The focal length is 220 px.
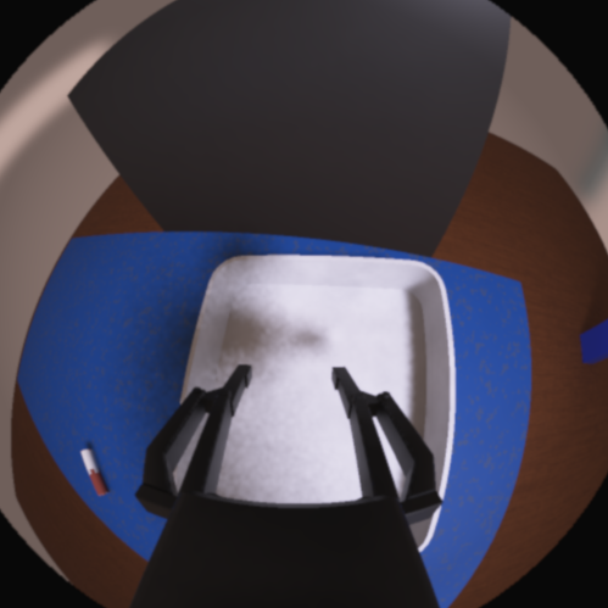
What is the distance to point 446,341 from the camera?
0.514 feet

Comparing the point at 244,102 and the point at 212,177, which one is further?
the point at 212,177

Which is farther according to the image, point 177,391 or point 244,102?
point 244,102

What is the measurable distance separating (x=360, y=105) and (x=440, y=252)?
122.1 centimetres

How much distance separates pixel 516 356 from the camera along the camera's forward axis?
0.585 ft

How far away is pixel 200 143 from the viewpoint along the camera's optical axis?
0.45m

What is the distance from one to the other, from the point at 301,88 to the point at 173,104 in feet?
1.07

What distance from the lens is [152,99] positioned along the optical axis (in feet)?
0.97

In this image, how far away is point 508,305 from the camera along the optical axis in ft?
0.67

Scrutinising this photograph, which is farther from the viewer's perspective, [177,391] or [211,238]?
[211,238]

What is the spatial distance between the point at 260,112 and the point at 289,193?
25.2 cm

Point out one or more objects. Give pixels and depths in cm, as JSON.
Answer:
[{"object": "bin", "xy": [297, 357], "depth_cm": 21.1}]

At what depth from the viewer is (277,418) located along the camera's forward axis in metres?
0.19

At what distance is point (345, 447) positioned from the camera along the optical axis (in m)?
0.17

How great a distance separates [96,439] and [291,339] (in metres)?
0.33

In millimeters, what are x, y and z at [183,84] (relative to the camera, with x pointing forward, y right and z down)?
(276, -267, -504)

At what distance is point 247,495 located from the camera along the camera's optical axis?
0.15 metres

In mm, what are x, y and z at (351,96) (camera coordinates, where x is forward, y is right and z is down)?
(295, 100, -401)
